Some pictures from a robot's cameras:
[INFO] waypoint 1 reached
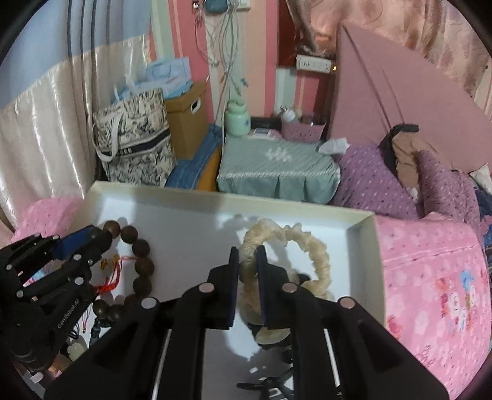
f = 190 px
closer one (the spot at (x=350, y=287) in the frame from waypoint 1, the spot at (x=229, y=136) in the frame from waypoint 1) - the spot at (x=350, y=287) in the frame from waypoint 1
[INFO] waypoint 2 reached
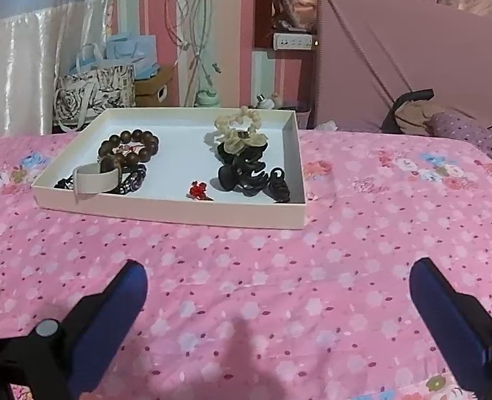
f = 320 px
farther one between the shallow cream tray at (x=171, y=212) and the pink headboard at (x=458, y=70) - the pink headboard
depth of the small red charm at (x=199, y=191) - 37.5 centimetres
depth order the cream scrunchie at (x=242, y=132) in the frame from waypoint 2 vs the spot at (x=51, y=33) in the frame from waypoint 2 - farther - the spot at (x=51, y=33) in the frame from waypoint 2
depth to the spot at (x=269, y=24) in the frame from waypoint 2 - 106.9 centimetres
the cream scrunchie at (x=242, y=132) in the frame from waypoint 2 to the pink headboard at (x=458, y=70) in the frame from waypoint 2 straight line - 113.8 centimetres
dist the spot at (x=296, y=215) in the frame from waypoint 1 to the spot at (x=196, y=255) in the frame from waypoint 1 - 10.1 centimetres
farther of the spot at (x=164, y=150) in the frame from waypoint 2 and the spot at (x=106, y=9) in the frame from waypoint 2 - the spot at (x=106, y=9) in the frame from waypoint 2
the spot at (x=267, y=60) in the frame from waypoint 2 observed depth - 115.4 centimetres
